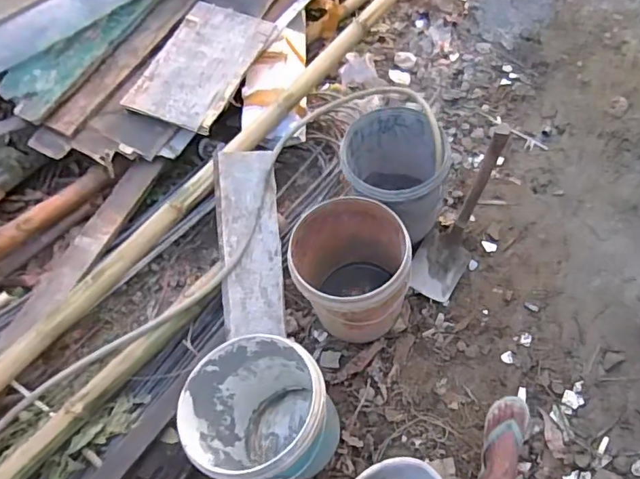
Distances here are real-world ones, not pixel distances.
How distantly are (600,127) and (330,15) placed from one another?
117.5 cm

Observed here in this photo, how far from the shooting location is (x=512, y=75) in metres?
1.928

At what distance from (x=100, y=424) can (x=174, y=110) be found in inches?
36.76

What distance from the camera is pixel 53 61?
179.1cm

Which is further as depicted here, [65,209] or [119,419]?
[65,209]

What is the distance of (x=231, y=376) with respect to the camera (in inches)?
50.39

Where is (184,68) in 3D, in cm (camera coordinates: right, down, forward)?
(-42.0, -56.2, 178.0)

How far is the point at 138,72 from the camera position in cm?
179.9

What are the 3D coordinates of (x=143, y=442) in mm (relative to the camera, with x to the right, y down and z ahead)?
(-428, 518, 1353)

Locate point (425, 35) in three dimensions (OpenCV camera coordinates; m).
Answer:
(0.462, -0.870, 2.090)

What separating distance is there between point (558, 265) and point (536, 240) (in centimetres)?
11.3

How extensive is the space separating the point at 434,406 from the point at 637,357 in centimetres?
62.4

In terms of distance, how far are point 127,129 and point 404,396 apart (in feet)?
3.896

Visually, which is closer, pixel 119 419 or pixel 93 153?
pixel 119 419

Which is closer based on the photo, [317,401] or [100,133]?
[317,401]

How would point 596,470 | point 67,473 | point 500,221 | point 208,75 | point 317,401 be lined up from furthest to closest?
point 208,75 > point 500,221 > point 67,473 > point 596,470 > point 317,401

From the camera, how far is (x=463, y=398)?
1.354 metres

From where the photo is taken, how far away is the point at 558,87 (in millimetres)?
1872

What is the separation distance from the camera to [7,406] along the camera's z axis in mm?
1493

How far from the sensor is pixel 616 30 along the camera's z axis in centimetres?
196.2

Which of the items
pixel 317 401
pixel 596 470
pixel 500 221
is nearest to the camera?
pixel 317 401

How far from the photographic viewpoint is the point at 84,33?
1.812 metres

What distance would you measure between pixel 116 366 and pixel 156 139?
719 mm
